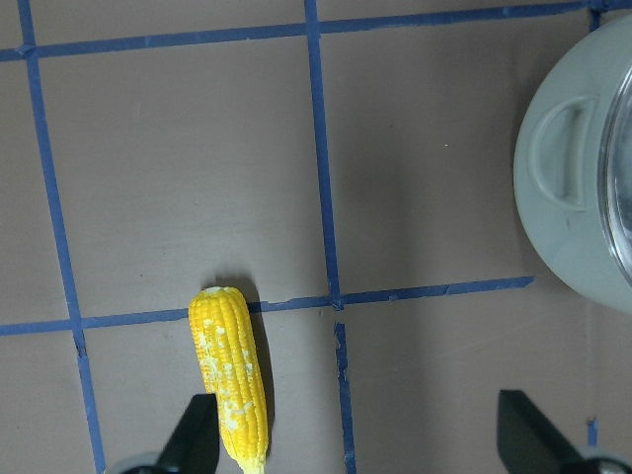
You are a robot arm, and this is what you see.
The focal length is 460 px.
Input: Suppose the picture is reflected across a vertical line. Would the corn then sit to the left or right of the lid?
Output: Right.
Input: Tap the lid on its side farthest from the corn. Does it scoot left or right as the camera sees it?
Output: Left.
